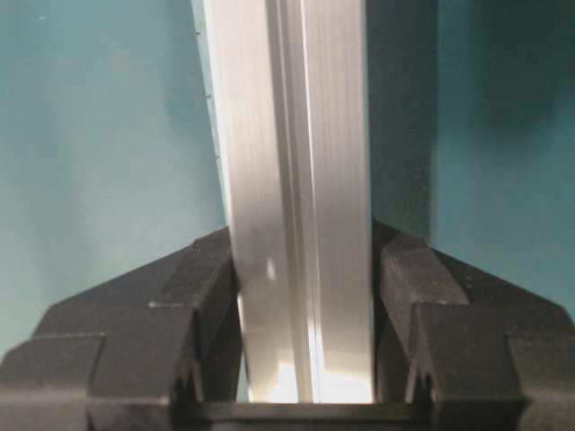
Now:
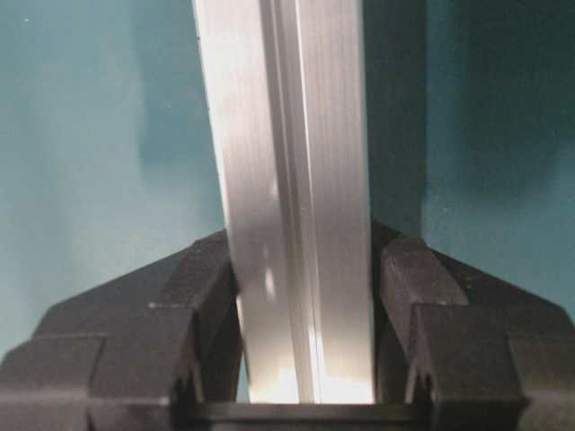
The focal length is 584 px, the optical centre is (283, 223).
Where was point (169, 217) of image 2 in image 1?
[178, 195]
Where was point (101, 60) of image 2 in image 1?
[118, 54]
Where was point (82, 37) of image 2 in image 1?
[101, 33]
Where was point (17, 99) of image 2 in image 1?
[42, 88]
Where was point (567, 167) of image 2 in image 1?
[536, 149]
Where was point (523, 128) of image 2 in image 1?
[496, 114]
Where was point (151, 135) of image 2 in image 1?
[162, 121]
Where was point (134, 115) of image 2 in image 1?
[147, 103]
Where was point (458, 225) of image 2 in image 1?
[439, 202]
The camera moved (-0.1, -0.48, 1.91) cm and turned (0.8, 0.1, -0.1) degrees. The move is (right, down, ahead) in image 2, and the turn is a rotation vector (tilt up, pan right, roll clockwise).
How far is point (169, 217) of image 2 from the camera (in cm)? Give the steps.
Match in image 1: (178, 195)
Lens distortion: small
With the camera's turn undone = (178, 195) rotated by (-0.8, -0.1, 0.1) degrees = (177, 203)
Shift in y = 203 - 217 = -14 px
Pixels from centre = 203 - 223 = -20 px
Depth = (focal length · move down - pixels from centre · move ahead) / shift = (584 · (-0.48) - (-20) · 1.91) / (-14) = (-280.32 - (-38.2)) / (-14) = -242.12 / (-14) = 17.3 cm
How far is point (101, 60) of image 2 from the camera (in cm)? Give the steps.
Match in image 1: (118, 54)
Lens distortion: small
With the camera's turn undone = (118, 54) rotated by (-0.8, -0.1, 0.1) degrees = (118, 62)
Shift in x = 118 - 101 = 17 px
Pixels from centre = 118 - 283 = -165 px
Depth = (focal length · move right - pixels from centre · move ahead) / shift = (584 · (-0.1) - (-165) · 1.91) / 17 = (-58.4 - (-315.15)) / 17 = 256.75 / 17 = 15.1 cm
